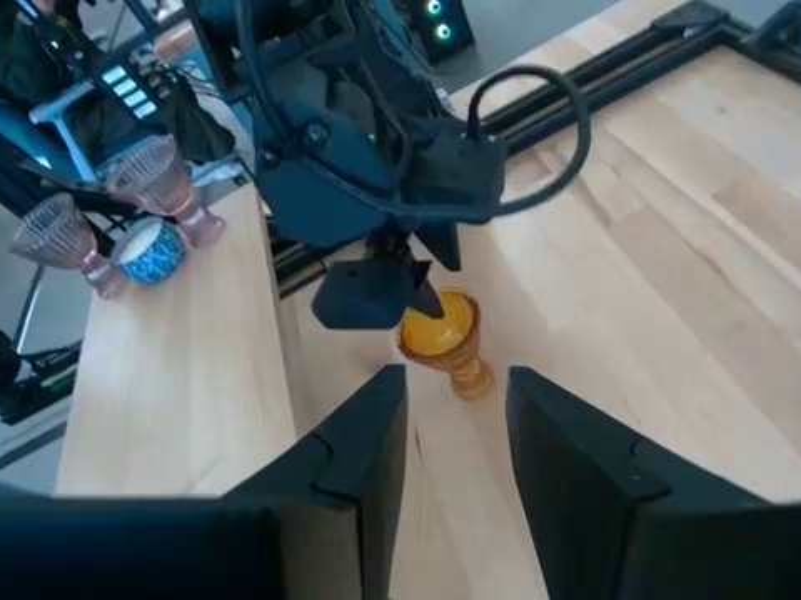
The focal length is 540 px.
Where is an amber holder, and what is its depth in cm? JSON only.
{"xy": [439, 334], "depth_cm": 41.1}
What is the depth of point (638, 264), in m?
0.481
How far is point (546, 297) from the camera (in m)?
0.500
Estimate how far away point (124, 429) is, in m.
0.397
